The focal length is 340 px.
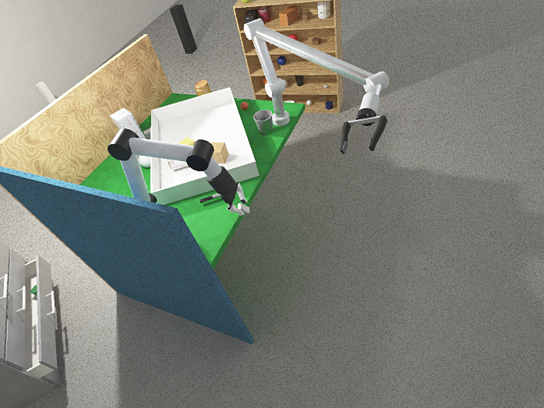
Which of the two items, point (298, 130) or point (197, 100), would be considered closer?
point (197, 100)

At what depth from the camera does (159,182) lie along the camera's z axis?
138.8 centimetres

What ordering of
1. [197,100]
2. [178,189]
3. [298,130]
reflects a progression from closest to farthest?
1. [178,189]
2. [197,100]
3. [298,130]

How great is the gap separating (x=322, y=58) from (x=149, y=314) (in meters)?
1.432

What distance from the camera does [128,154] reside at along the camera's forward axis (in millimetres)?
922

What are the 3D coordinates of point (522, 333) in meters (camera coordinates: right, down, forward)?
(1.004, 0.518, 1.368)

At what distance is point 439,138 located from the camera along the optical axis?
218.4cm

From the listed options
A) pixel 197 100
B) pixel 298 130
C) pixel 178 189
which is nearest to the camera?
pixel 178 189

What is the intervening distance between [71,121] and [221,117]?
2.074ft

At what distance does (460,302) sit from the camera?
149.0cm

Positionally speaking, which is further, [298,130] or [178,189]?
[298,130]

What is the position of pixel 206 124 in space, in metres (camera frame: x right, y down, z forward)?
(-0.315, -0.380, 1.613)

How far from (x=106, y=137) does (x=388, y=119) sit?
182.2cm

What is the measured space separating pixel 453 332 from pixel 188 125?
1.488 meters

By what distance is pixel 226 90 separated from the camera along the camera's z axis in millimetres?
1671

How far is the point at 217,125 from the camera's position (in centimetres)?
159.3

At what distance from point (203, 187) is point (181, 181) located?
13.4 centimetres

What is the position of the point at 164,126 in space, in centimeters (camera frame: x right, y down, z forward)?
(-52.9, -38.5, 166.7)

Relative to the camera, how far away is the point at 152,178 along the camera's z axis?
1.305 metres

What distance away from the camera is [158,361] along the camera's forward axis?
155.6 cm

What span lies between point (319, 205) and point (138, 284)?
104.3 centimetres

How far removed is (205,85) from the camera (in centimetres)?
167.1
